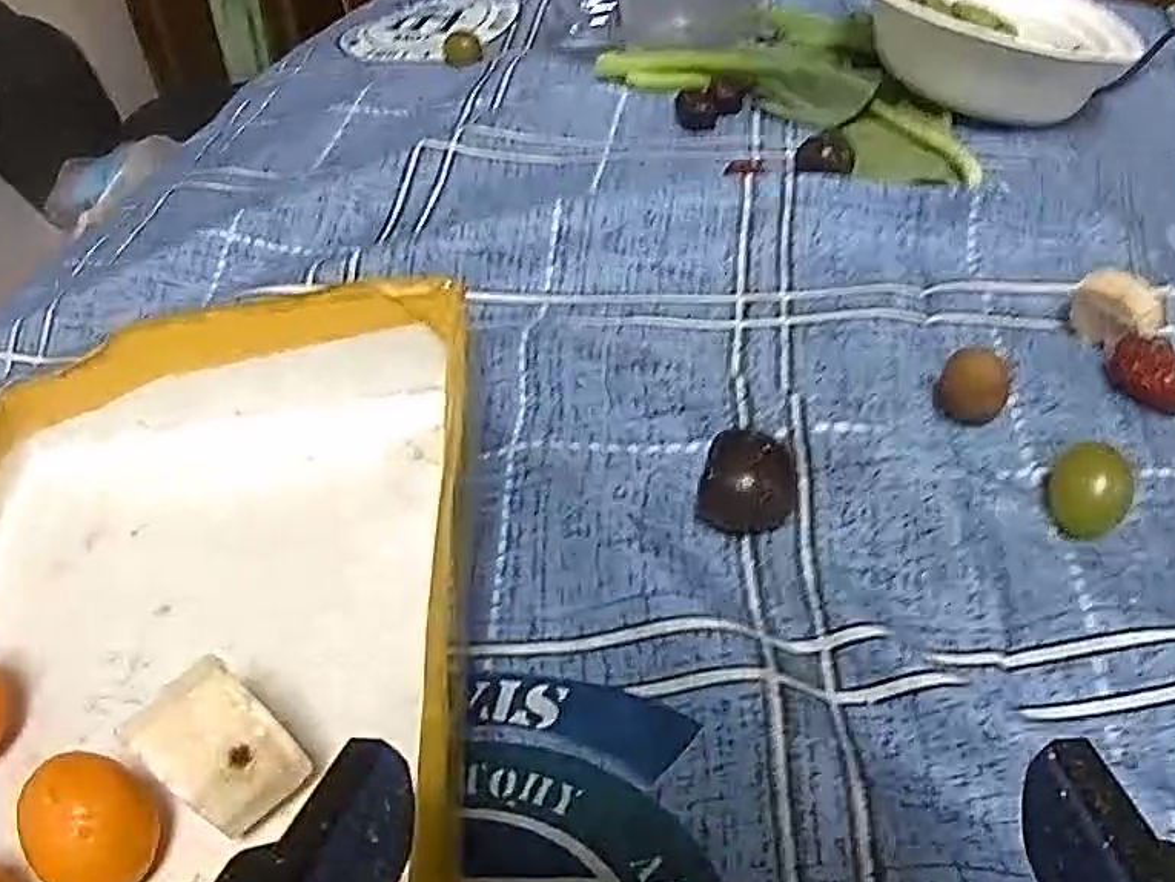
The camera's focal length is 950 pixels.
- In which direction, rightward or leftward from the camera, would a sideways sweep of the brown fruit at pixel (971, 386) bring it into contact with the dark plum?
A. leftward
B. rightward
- A.
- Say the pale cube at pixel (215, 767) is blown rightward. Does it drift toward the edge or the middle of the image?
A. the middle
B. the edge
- A.
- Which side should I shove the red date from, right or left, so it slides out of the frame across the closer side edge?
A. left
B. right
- A.
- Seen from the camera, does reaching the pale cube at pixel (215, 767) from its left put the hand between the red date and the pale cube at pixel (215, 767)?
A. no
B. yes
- A.
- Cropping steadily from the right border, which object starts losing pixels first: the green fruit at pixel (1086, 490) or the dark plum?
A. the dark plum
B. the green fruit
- B.
